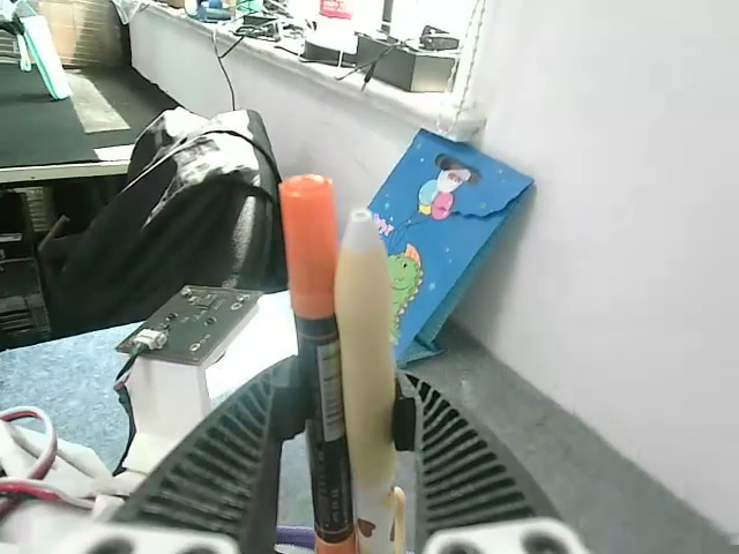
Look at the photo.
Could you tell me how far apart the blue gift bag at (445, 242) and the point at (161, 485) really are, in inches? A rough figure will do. 21 inches
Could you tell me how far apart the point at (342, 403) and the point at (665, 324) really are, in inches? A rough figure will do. 17 inches
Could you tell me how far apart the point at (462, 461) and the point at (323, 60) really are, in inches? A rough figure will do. 33 inches
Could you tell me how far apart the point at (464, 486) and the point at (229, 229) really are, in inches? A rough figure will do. 27 inches
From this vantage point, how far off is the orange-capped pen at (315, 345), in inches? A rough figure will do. 5 inches
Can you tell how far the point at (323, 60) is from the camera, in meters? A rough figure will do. 0.82 meters
